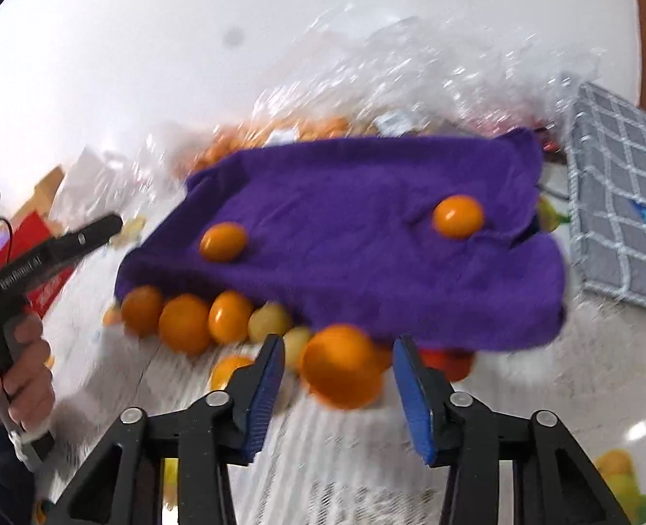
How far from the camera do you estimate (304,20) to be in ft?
1.12

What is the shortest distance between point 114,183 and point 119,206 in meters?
0.05

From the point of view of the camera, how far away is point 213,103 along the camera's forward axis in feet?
1.54

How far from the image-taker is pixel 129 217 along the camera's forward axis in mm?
376

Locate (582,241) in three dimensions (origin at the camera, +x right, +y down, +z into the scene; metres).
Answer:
(0.180, -0.015, 0.148)

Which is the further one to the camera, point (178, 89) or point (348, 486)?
point (178, 89)

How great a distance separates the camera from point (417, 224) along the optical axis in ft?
0.73

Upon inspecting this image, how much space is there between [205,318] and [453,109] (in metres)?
0.33

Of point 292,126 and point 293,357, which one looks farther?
point 292,126

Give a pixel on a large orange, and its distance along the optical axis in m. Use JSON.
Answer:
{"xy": [343, 366], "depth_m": 0.125}

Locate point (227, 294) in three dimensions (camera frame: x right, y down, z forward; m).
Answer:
(-0.062, 0.021, 0.187)

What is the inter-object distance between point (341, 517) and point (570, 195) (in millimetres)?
284

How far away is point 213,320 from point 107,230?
0.363ft

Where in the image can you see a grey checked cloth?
(632, 189)

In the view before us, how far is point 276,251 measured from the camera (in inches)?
9.63

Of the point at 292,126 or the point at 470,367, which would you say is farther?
the point at 292,126

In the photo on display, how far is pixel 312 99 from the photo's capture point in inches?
15.13

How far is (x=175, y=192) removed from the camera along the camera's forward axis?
0.40m

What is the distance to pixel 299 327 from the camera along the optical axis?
176mm
